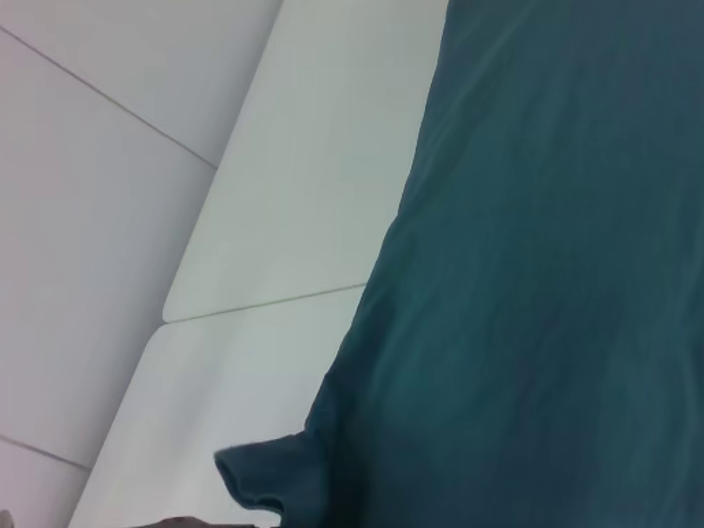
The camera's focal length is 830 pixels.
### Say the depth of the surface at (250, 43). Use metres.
Approximately 1.094 meters.

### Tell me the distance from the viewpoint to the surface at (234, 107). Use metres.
Approximately 1.069 meters.

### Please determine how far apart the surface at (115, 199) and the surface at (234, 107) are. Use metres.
Approximately 0.208 meters.

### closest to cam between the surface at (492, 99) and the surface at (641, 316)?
The surface at (641, 316).

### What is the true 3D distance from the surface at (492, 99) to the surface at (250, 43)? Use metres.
Approximately 0.549 meters.

